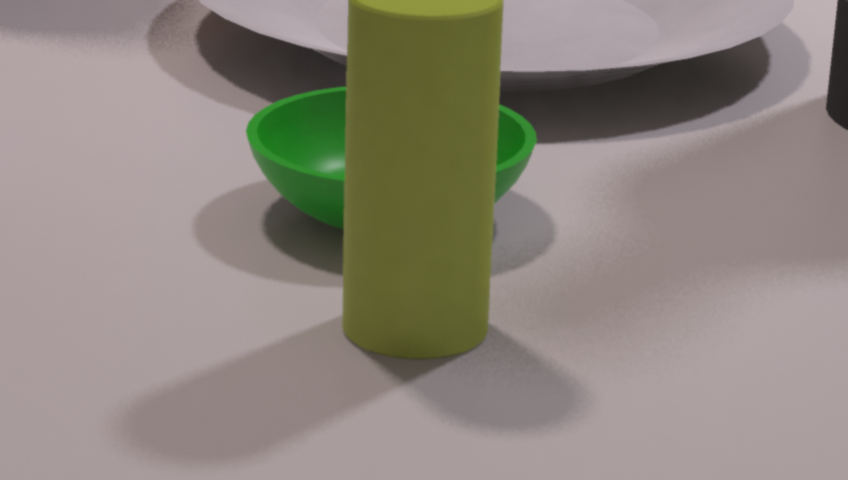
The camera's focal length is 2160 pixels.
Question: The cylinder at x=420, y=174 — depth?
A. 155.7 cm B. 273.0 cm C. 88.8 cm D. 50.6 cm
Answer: D

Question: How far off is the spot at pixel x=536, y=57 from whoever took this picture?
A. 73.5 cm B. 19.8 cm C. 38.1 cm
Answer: A

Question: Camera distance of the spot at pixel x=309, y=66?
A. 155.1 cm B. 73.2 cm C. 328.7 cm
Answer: B

